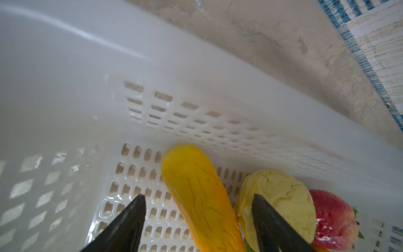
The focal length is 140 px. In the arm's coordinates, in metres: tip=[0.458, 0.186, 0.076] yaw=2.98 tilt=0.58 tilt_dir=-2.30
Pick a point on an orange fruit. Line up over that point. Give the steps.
Orange fruit: at (202, 196)
Going straight down, the gripper lands at: (193, 198)
Gap right in the image ≈ 0.008 m
Gap up in the image ≈ 0.000 m
Image right, in the arm's axes = (cos(yaw), sin(yaw)) = (cos(2.98), sin(2.98)) = (-0.987, 0.161)
Image up, in the arm's axes = (-sin(yaw), cos(yaw)) = (-0.161, -0.987)
Move = gap right · image right + gap up · image up = 0.008 · (-0.987, 0.161) + 0.000 · (-0.161, -0.987) = (-0.008, 0.001) m
New position = tip + move = (0.458, 0.186) + (-0.008, 0.001) = (0.450, 0.187) m
Distance to move = √((-0.008)² + 0.001²) = 0.008 m
Lined up to begin with (within 0.02 m)? 0.008 < 0.02, so yes
